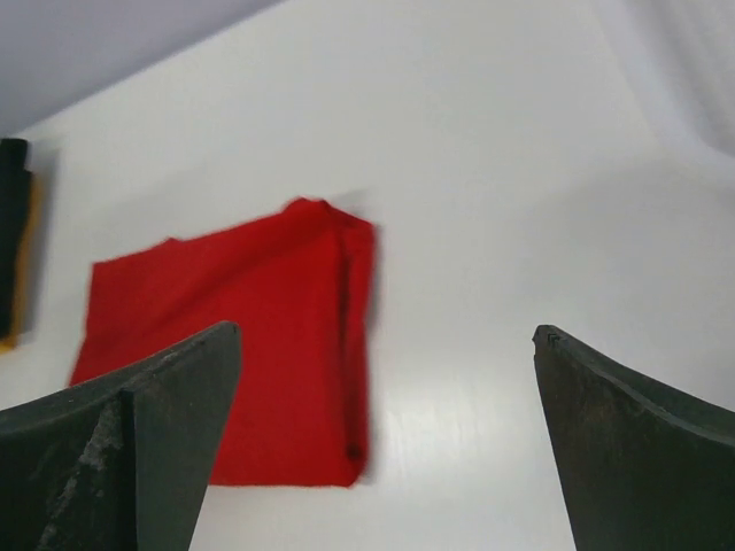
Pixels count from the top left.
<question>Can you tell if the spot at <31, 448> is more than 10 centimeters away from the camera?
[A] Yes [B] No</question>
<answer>B</answer>
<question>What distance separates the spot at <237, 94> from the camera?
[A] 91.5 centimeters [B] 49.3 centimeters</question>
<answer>B</answer>
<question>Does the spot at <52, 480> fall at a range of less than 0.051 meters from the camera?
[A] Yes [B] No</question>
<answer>B</answer>
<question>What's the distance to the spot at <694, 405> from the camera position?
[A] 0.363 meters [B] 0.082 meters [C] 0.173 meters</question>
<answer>B</answer>
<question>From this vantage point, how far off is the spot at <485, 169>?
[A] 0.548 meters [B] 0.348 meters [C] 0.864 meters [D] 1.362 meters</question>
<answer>B</answer>
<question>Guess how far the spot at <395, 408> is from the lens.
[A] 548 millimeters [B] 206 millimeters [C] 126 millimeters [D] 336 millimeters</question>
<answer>D</answer>
